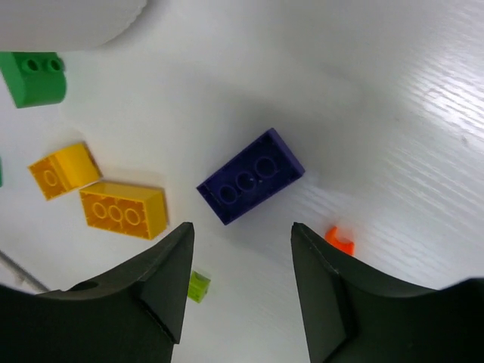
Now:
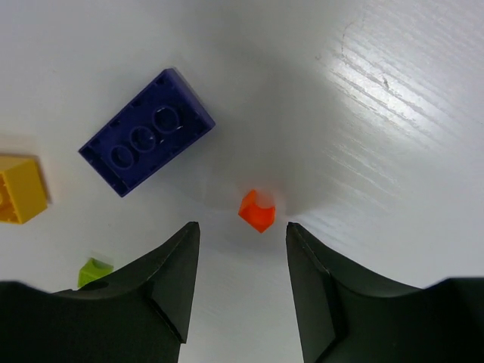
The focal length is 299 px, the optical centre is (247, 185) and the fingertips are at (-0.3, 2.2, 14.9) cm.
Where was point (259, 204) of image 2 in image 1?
[340, 239]
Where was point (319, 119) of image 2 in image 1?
[398, 170]
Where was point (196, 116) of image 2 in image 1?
[290, 166]
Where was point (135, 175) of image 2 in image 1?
[237, 208]
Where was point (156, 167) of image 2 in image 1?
[254, 203]
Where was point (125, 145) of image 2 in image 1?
[232, 185]
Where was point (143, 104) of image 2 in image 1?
[248, 155]
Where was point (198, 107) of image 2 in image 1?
[292, 159]
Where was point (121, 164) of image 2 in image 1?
[227, 199]
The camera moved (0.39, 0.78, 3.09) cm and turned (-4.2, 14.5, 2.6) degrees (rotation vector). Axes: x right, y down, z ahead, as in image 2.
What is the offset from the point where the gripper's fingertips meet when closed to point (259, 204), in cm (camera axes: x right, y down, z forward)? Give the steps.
In image 1: (340, 239)
Lens distortion: small
Corrected for the turn = (340, 239) rotated by (4.2, -14.5, -2.6) degrees = (263, 212)
Parallax in y = 212 − 204 = 8 px, too small to triangulate
Depth ≈ 15.8 cm
Right of the camera = (x − centre x) × depth / focal length = (259 − 247) × 15.8 / 299 = 0.6 cm
Down from the camera = (y − centre y) × depth / focal length = (204 − 185) × 15.8 / 299 = 1.0 cm
From the fingertips = (right, down, depth) − fingertips = (0.6, 1.0, 15.8) − (-0.3, 2.2, 14.9) = (0.9, -1.2, 0.9) cm
Between the fingers? maybe
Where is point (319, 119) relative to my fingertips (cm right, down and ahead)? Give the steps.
In image 1: (398, 170)
Lens distortion: small
Corrected for the turn = (398, 170) rotated by (4.2, -14.5, -2.6) degrees = (312, 145)
Parallax in y = 145 − 119 = 26 px
Pixels from centre = 145 − 185 = -40 px
Depth = (focal length × move down − pixels from centre × move ahead) / parallax = (299 × 0.78 − (-40) × 3.09) / 26 = (233.22 − (-123.6)) / 26 = 356.82 / 26 = 13.7 cm
Right of the camera = (x − centre x) × depth / focal length = (319 − 247) × 13.7 / 299 = 3.3 cm
Down from the camera = (y − centre y) × depth / focal length = (119 − 185) × 13.7 / 299 = -3.0 cm
From the fingertips = (right, down, depth) − fingertips = (3.3, -3.0, 13.7) − (-0.3, 2.2, 14.9) = (3.6, -5.2, -1.2) cm
Between the fingers? no
